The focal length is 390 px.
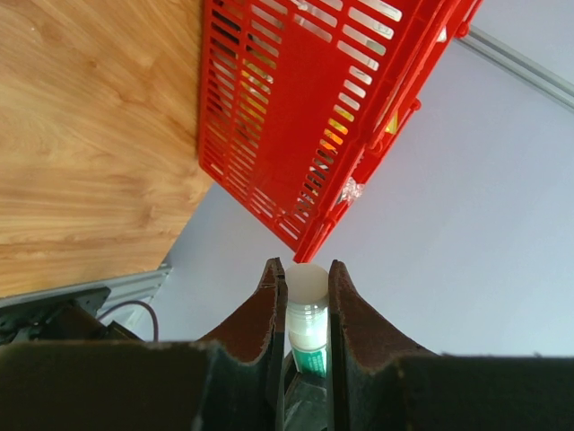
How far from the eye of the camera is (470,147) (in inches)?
29.40

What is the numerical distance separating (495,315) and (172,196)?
0.634 meters

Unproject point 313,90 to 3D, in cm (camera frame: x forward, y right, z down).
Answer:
(38.7, 2.7, -12.5)

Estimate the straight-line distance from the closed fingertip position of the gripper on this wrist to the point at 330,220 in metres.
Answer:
0.335

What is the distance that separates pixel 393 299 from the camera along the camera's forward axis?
0.754 meters

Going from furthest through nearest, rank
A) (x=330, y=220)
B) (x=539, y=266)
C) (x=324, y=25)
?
(x=539, y=266)
(x=330, y=220)
(x=324, y=25)

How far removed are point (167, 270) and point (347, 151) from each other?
560 millimetres

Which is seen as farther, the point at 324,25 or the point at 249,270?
the point at 249,270

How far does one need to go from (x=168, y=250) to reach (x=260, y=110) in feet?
1.360

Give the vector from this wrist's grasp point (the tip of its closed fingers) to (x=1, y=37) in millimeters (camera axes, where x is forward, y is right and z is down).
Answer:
(126, -202, -140)

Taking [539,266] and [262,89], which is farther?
[539,266]

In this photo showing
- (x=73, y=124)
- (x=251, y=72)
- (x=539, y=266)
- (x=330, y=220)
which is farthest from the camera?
(x=539, y=266)

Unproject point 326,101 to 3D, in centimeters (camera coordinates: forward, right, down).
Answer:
(38.4, 4.0, -11.3)

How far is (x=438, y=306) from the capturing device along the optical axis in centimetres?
73.9

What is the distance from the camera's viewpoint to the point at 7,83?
297 mm

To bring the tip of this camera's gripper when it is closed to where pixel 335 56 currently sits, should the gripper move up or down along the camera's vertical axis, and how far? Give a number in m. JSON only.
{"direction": "up", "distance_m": 0.162}

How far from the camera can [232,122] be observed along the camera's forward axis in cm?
50.8

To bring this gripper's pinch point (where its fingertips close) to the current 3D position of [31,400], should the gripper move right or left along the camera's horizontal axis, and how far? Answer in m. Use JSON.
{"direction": "left", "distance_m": 0.029}

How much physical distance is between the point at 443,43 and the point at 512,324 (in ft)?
1.737

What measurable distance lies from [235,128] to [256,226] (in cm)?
32.5

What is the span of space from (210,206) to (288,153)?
39.7 cm

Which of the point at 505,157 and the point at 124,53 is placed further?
the point at 505,157

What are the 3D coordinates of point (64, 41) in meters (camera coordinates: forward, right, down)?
(0.315, -0.175, -0.136)

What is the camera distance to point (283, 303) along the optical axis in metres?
0.097

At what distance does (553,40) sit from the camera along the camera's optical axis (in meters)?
0.716

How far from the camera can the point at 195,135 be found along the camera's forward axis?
58.8 cm

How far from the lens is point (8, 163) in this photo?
0.339 metres
